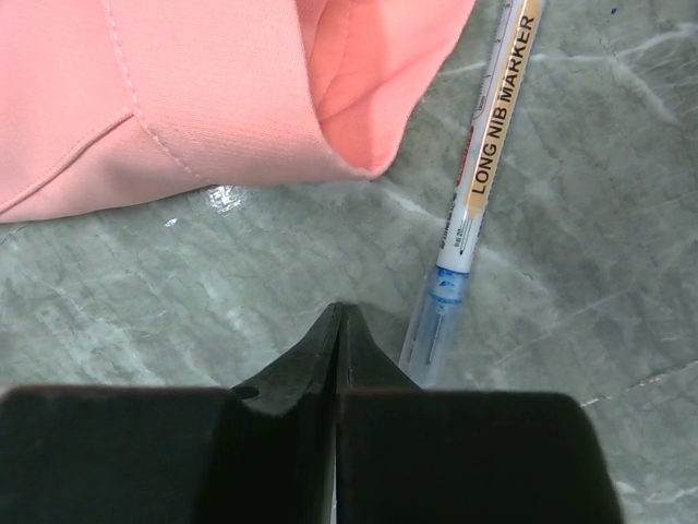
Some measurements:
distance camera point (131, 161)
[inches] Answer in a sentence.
The range from the camera to point (131, 161) is 3.8 in.
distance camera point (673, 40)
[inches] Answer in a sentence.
The range from the camera to point (673, 40) is 5.2 in.
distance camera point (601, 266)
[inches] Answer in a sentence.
The range from the camera to point (601, 266) is 5.8 in.
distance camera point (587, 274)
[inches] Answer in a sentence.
The range from the camera to point (587, 274) is 5.8 in.
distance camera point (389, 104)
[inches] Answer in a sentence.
The range from the camera to point (389, 104) is 3.9 in.
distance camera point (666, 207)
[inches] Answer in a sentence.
The range from the camera to point (666, 207) is 5.6 in.
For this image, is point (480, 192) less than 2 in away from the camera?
No.
